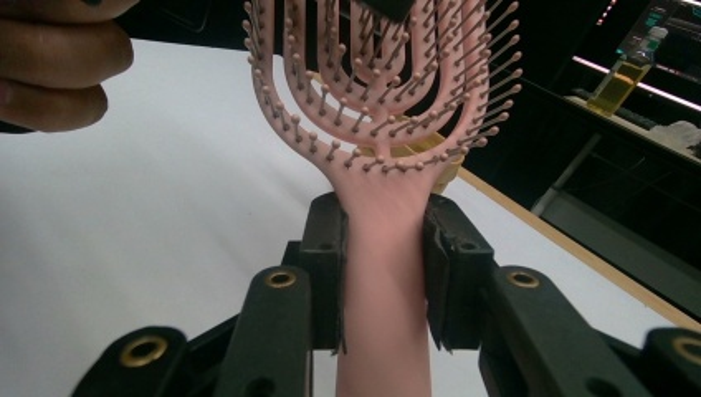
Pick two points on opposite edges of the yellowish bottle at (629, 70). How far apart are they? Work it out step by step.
Actual size: about 8.3 cm
Edges: (617, 61), (640, 79)
Size in pixels = sqrt((640 - 617)^2 + (79 - 61)^2) = 29 px
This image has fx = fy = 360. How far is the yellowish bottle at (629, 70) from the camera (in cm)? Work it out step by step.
Depth = focal length * actual size / size in pixels = 360 * 8.3 / 29 = 103.0 cm
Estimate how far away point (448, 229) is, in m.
0.082
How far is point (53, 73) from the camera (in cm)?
11.4
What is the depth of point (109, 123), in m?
0.281
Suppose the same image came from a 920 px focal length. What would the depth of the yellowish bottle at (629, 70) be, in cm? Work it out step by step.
Depth = focal length * actual size / size in pixels = 920 * 8.3 / 29 = 263.3 cm
